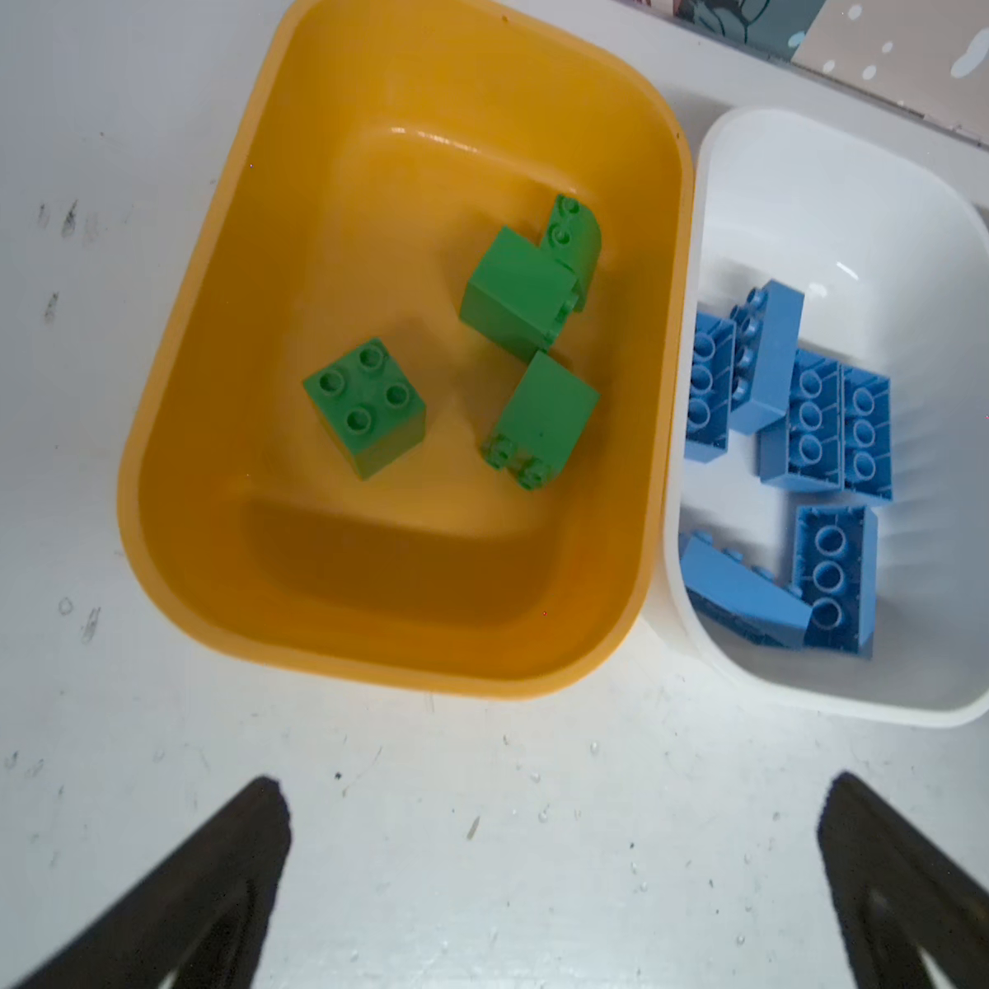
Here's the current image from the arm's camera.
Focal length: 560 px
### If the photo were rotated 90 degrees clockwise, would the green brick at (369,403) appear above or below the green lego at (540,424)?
above

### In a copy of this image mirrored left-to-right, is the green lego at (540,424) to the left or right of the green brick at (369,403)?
left

